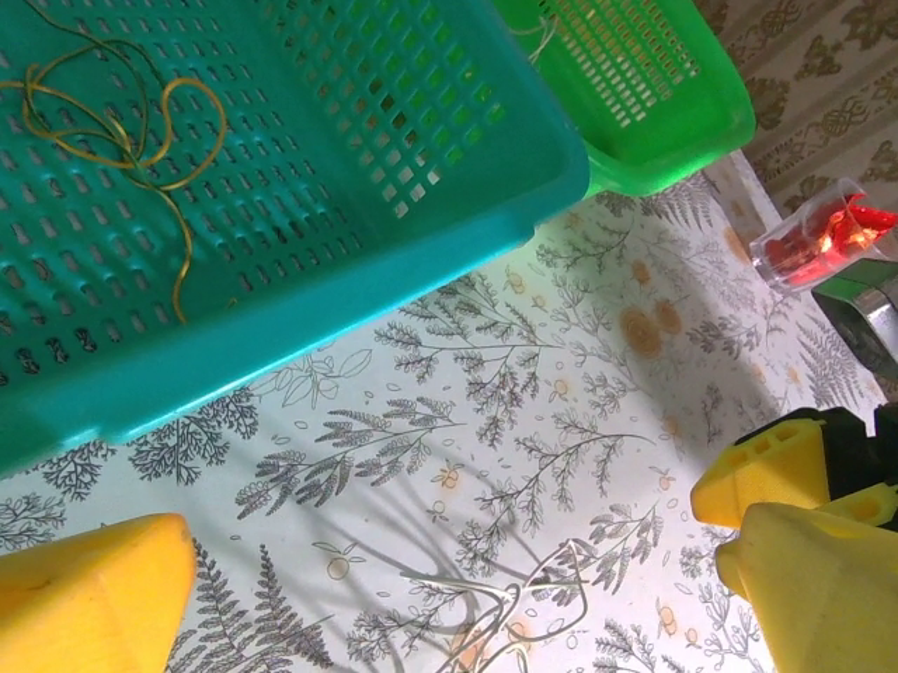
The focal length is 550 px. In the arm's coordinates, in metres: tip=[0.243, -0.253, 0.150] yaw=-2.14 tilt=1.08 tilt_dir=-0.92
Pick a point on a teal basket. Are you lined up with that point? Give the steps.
Teal basket: at (400, 150)
Spot straight below the gripper: (261, 596)
Error right in the picture ≈ 0.021 m
Error up in the picture ≈ 0.192 m
Picture right, in the arm's axes = (cos(yaw), sin(yaw)) = (cos(-2.14), sin(-2.14)) = (-0.539, -0.842)
Picture up, in the arm's axes = (-sin(yaw), cos(yaw)) = (0.842, -0.539)
Move = error right × picture right + error up × picture up = 0.021 × (-0.539, -0.842) + 0.192 × (0.842, -0.539) = (0.150, -0.121) m
Target = tip + move = (0.243, -0.253) + (0.150, -0.121) = (0.393, -0.374) m
Distance to move = √(0.150² + (-0.121)²) = 0.193 m
Lined up (within 0.02 m)? 0.193 ≥ 0.02, so no
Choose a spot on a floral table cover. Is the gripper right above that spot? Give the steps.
Floral table cover: at (547, 403)
Spot straight below the gripper: (261, 596)
Error right in the picture ≈ 0.139 m
Error up in the picture ≈ 0.102 m
Picture right, in the arm's axes = (cos(yaw), sin(yaw)) = (cos(-2.14), sin(-2.14)) = (-0.539, -0.842)
Picture up, in the arm's axes = (-sin(yaw), cos(yaw)) = (0.842, -0.539)
Move = error right × picture right + error up × picture up = 0.139 × (-0.539, -0.842) + 0.102 × (0.842, -0.539) = (0.011, -0.172) m
Target = tip + move = (0.243, -0.253) + (0.011, -0.172) = (0.254, -0.425) m
Distance to move = √(0.011² + (-0.172)²) = 0.172 m
Lined up (within 0.02 m)? 0.172 ≥ 0.02, so no
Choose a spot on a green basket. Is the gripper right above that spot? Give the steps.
Green basket: at (650, 87)
Spot straight below the gripper: (261, 596)
Error right in the picture ≈ 0.225 m
Error up in the picture ≈ 0.367 m
Picture right, in the arm's axes = (cos(yaw), sin(yaw)) = (cos(-2.14), sin(-2.14)) = (-0.539, -0.842)
Picture up, in the arm's axes = (-sin(yaw), cos(yaw)) = (0.842, -0.539)
Move = error right × picture right + error up × picture up = 0.225 × (-0.539, -0.842) + 0.367 × (0.842, -0.539) = (0.188, -0.387) m
Target = tip + move = (0.243, -0.253) + (0.188, -0.387) = (0.431, -0.640) m
Distance to move = √(0.188² + (-0.387)²) = 0.430 m
Lined up (within 0.02 m)? 0.430 ≥ 0.02, so no
